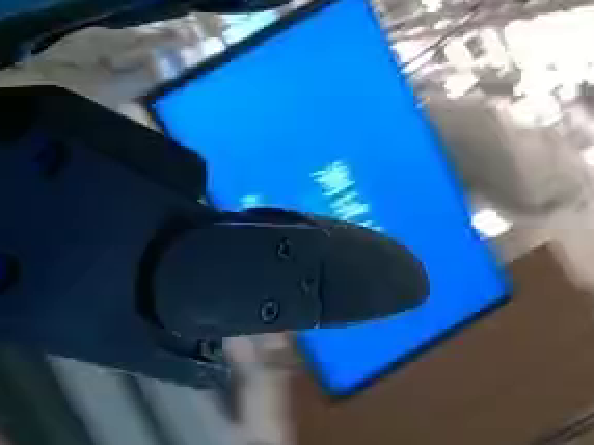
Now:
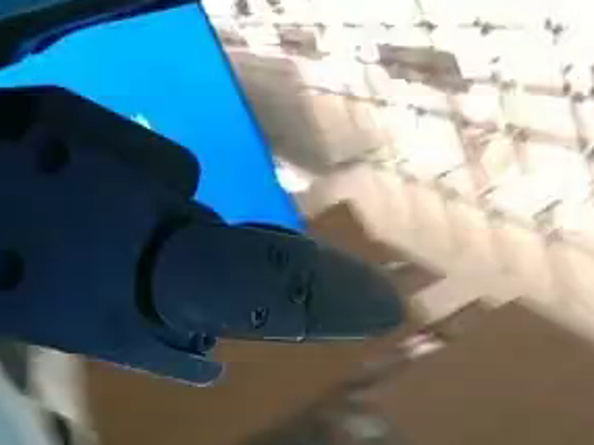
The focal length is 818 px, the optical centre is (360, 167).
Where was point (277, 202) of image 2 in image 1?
[469, 246]
